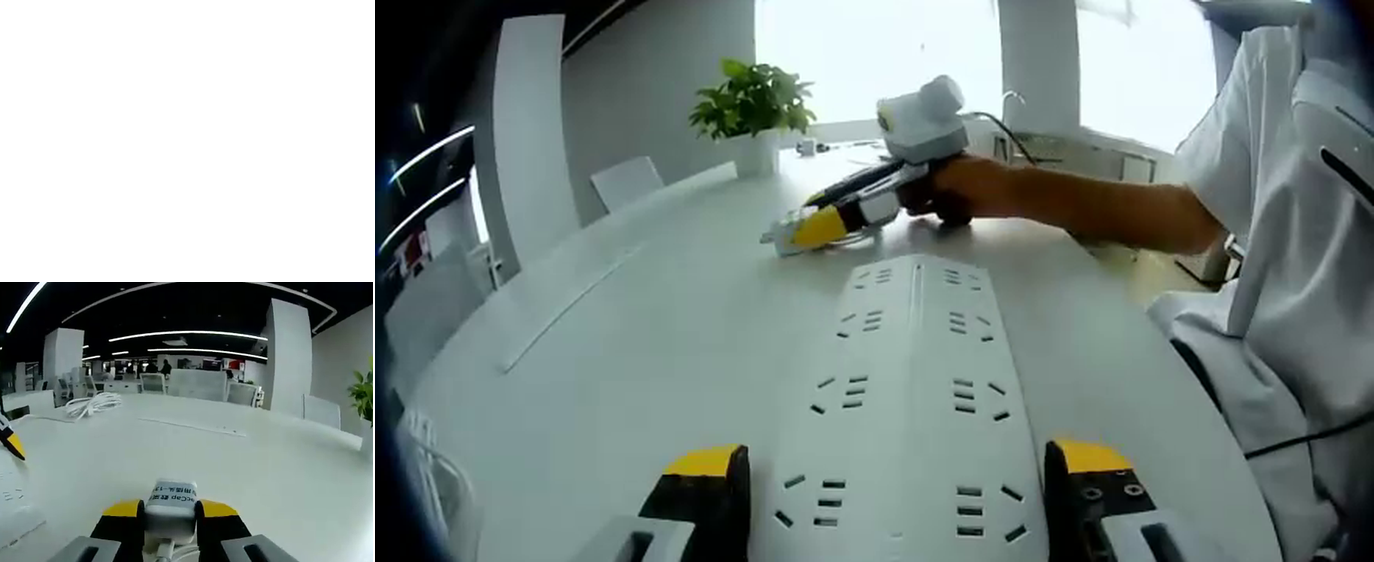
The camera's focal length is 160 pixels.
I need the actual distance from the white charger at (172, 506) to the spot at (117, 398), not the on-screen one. ~55.5 cm
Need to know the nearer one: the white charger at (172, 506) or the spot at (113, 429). the white charger at (172, 506)
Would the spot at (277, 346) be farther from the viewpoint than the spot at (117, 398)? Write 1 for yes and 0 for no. 1
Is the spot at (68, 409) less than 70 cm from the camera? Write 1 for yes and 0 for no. 1
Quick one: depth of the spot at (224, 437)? ~35.0 cm
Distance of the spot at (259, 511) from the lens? ~13.7 cm
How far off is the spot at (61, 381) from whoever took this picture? ~313.6 cm
